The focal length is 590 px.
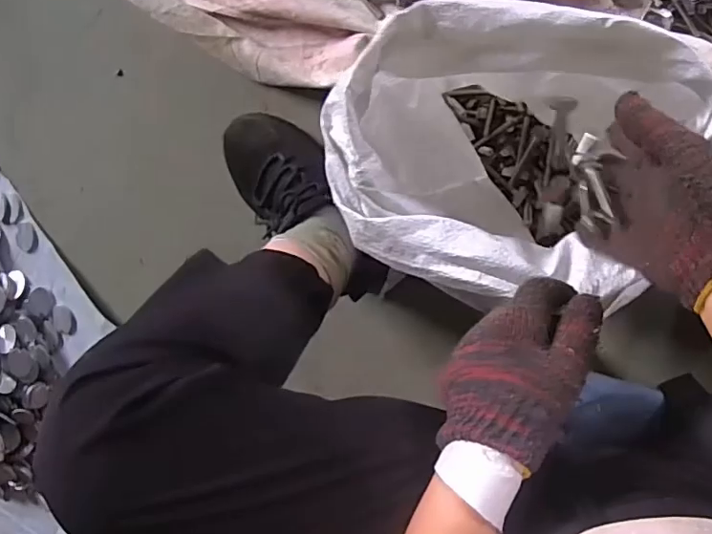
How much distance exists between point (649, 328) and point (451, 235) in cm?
30.7

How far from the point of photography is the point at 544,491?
0.33 metres

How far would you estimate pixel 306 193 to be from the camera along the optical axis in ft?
1.84

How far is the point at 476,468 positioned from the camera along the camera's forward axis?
0.991 feet

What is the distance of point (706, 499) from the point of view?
29.1cm

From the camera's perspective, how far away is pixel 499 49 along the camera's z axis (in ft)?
1.21

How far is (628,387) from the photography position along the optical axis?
17.85 inches

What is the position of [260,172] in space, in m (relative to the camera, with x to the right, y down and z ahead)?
(-0.104, -0.099, 0.607)

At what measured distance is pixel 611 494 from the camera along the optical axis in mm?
317

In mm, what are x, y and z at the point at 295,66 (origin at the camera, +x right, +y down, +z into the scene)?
(-74, -212, 601)

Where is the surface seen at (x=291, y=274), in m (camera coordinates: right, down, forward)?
(-0.052, 0.005, 0.467)

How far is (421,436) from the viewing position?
37.0 cm

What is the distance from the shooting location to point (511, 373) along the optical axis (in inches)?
12.27
